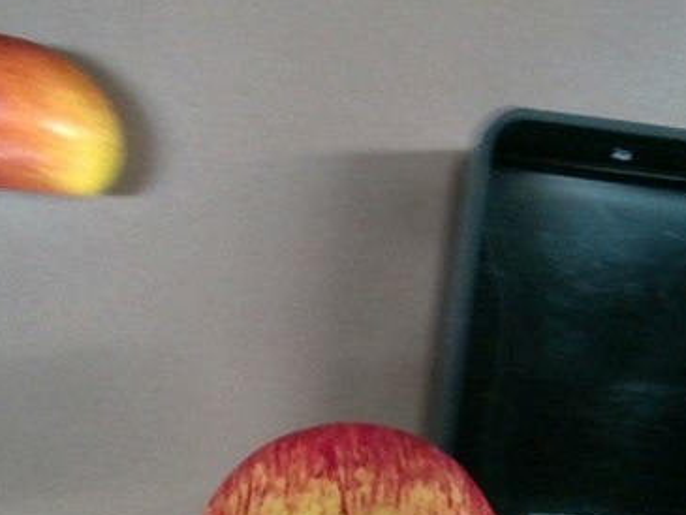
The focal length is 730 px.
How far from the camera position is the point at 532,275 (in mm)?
358

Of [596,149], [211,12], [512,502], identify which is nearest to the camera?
[596,149]

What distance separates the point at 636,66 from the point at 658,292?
4.34 inches

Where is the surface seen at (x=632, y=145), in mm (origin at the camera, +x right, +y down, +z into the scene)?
(114, -44, 286)

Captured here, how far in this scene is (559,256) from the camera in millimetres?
357

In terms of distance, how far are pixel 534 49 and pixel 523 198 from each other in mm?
69

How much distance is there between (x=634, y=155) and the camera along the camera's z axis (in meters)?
0.306

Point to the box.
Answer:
[474,350]

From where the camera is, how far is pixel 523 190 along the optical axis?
35.4cm

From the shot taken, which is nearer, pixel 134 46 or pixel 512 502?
pixel 134 46

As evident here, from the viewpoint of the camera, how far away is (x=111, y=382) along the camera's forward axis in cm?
36.5

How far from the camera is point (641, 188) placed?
0.354 m

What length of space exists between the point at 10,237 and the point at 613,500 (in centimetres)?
33.3

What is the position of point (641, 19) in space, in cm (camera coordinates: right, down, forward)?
(14.1, -11.2, 34.7)

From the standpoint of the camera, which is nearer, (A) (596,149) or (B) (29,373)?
(A) (596,149)

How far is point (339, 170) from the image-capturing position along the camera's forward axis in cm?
35.4

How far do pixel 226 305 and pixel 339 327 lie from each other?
56mm

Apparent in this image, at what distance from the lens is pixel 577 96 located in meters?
0.351
